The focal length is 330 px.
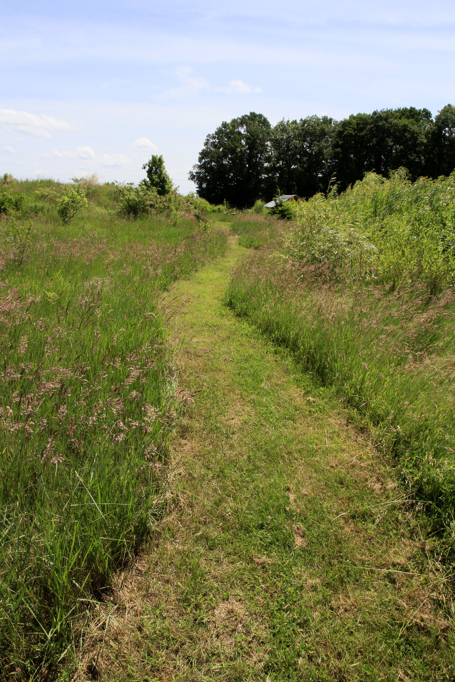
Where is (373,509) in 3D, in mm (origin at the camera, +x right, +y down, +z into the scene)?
(1115, 1296, 2495)

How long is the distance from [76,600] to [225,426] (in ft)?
6.17

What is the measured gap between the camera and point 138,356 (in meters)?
3.41

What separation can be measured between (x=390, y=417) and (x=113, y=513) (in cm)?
259

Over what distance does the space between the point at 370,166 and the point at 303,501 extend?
51.8 meters

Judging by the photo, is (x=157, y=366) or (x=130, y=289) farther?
(x=130, y=289)

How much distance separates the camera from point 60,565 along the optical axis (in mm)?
1585

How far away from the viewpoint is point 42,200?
1436 cm

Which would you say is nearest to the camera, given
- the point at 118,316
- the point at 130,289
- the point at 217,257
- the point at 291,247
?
the point at 118,316

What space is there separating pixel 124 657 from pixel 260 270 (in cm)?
698

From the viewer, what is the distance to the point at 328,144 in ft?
145

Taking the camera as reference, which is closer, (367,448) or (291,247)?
(367,448)

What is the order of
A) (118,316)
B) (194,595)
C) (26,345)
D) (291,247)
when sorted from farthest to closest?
1. (291,247)
2. (118,316)
3. (26,345)
4. (194,595)

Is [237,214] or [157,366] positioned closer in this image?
[157,366]

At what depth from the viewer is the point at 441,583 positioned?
2016 millimetres

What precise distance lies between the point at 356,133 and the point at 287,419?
50.6 meters

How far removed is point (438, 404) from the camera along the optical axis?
3.18m

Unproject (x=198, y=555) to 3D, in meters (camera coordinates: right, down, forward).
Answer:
(-0.19, 1.40, 2.10)

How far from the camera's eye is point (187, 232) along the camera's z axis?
12.9 m

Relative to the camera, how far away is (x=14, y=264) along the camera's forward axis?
5.47m

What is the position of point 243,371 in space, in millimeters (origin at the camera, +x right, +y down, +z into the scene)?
(208, 413, 4393)

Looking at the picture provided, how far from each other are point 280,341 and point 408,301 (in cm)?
220

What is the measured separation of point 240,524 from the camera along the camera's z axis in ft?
7.70
